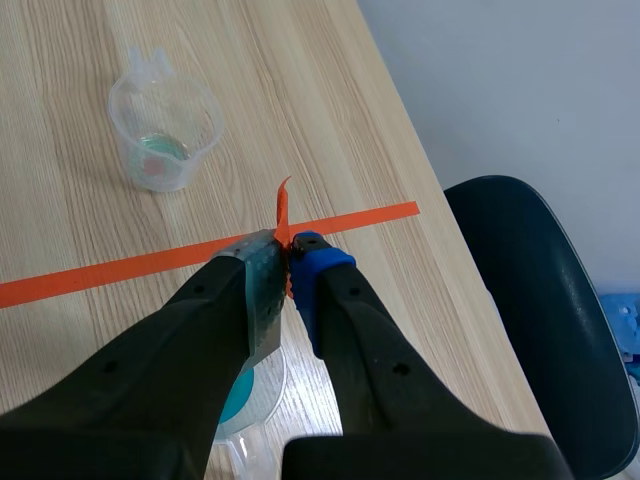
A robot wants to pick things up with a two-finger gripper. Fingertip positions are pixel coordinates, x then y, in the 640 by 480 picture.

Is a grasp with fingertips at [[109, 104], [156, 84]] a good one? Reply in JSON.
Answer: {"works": false, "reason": "finger_hits_object"}

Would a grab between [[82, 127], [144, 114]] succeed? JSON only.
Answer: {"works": true}

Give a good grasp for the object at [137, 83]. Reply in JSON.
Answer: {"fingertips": [[115, 73], [151, 114]]}

